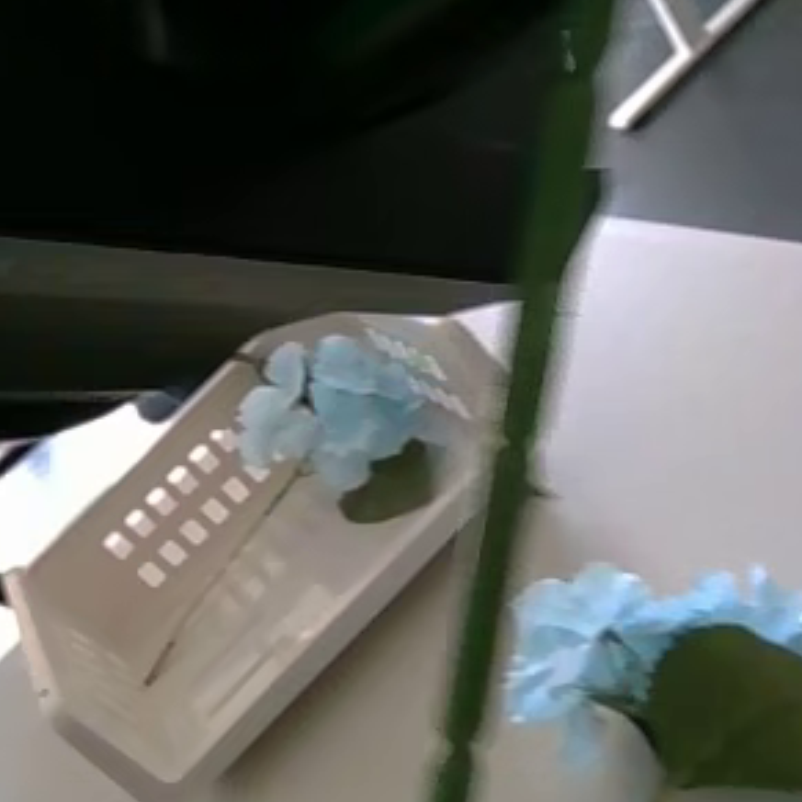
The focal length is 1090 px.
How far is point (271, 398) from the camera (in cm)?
81.8
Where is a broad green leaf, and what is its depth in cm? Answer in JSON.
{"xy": [717, 701], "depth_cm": 43.8}
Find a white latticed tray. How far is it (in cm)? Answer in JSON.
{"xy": [166, 629], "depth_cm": 86.9}
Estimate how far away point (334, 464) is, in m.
0.798
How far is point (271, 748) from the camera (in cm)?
71.3
